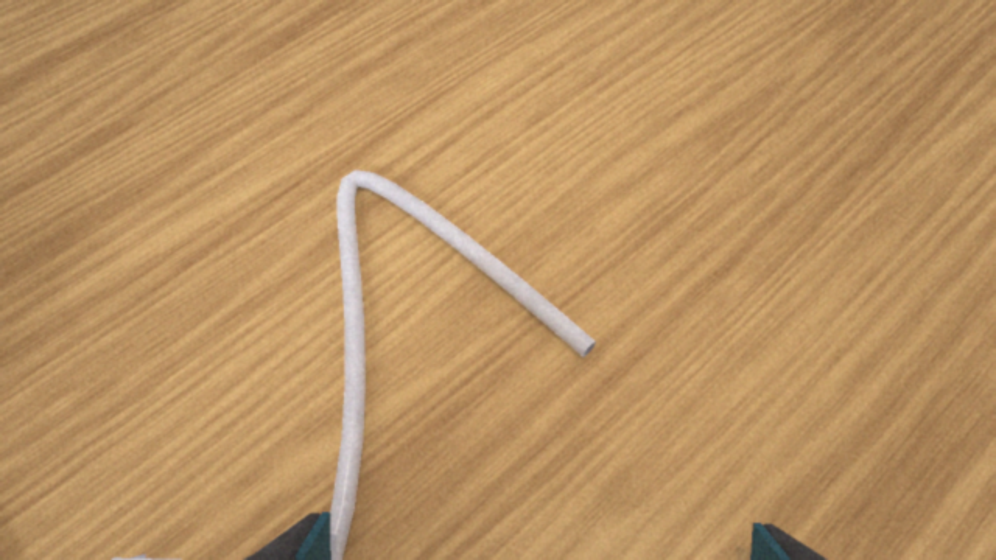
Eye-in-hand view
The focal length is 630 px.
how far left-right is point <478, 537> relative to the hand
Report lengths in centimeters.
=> left: 1.6 centimeters
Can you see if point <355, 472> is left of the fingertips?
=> yes
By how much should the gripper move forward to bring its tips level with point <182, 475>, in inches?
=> 1.1 inches
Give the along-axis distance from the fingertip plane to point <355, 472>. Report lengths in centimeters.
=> 2.4 centimeters
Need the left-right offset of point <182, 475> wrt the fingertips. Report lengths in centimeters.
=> left: 10.7 centimeters
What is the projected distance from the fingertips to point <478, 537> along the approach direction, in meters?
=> 0.017 meters
